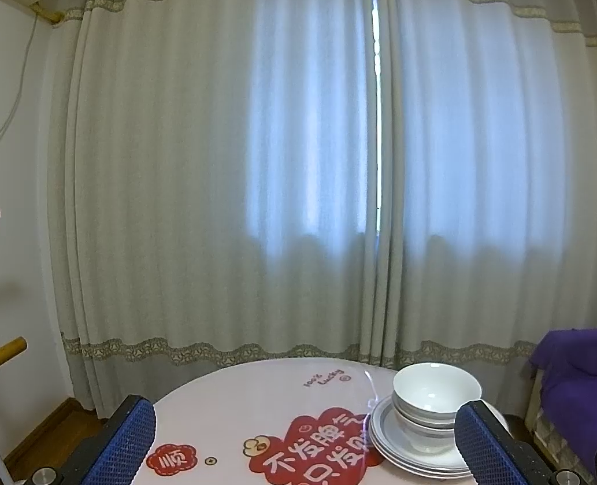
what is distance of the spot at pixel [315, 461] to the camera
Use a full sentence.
The z-distance from the camera to the spot at pixel [315, 461] is 38.0 cm.

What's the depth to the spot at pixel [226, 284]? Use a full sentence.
The spot at pixel [226, 284] is at a depth of 129.5 cm.

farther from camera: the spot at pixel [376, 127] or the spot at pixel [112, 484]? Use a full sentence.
Of the two, the spot at pixel [376, 127] and the spot at pixel [112, 484], the farther is the spot at pixel [376, 127].

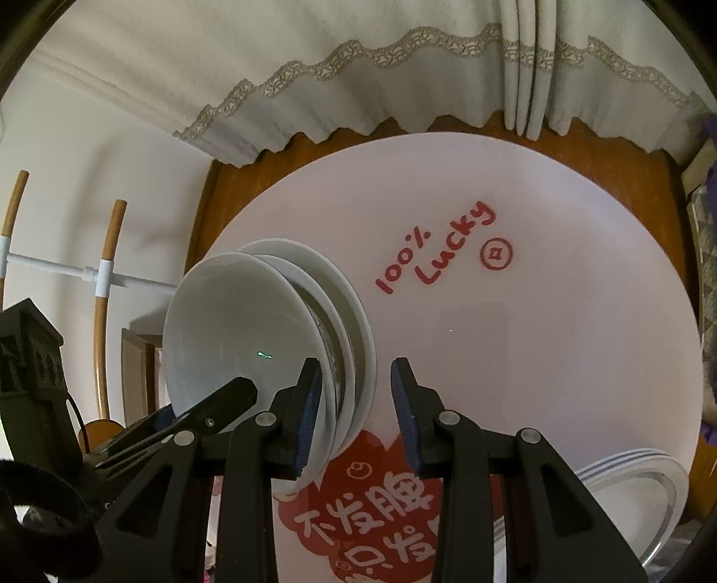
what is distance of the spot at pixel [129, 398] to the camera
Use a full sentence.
The z-distance from the camera to the spot at pixel [129, 398] is 80.8 cm.

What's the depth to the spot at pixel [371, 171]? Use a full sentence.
The spot at pixel [371, 171] is at a depth of 18.9 cm.

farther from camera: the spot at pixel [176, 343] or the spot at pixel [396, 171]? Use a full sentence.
Of the two, the spot at pixel [176, 343] and the spot at pixel [396, 171], the farther is the spot at pixel [396, 171].

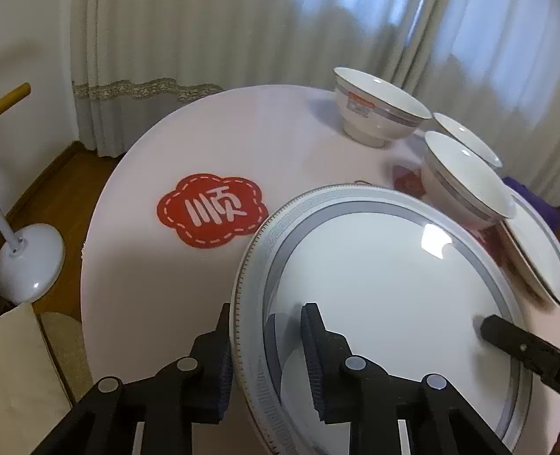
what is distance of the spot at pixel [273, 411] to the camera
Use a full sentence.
The z-distance from the camera to the spot at pixel [273, 411] is 7.5 cm.

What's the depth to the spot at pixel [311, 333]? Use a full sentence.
The spot at pixel [311, 333] is at a depth of 9.4 cm.

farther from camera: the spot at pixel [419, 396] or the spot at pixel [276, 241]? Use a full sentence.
Of the two, the spot at pixel [419, 396] and the spot at pixel [276, 241], the farther is the spot at pixel [276, 241].

